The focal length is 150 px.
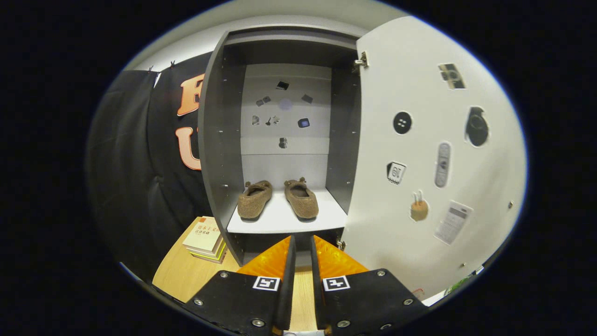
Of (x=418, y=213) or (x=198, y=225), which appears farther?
(x=198, y=225)

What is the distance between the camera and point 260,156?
557 mm

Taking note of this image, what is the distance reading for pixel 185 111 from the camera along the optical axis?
1.917ft

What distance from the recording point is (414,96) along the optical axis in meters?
0.132

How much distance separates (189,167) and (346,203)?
2.692 feet

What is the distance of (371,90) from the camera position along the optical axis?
22.3 centimetres

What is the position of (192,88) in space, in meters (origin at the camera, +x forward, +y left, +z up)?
(0.545, 0.610, 0.546)

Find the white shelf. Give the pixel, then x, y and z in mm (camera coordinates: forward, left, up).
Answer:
(284, 221), at (378, 46, -142)

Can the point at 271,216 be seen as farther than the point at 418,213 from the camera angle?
Yes

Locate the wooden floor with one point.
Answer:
(182, 275)

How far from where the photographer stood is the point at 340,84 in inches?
16.36

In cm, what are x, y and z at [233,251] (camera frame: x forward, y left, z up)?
(34.6, 19.4, -25.0)

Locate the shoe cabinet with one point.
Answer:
(219, 154)

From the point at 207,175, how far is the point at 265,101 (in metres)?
0.395

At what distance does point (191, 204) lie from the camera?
756 mm

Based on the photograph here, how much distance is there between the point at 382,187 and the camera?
9.03 inches

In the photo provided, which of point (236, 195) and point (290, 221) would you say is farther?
point (236, 195)

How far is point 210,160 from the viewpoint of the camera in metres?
0.279

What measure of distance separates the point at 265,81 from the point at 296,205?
523 mm

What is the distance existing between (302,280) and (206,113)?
2.060 feet
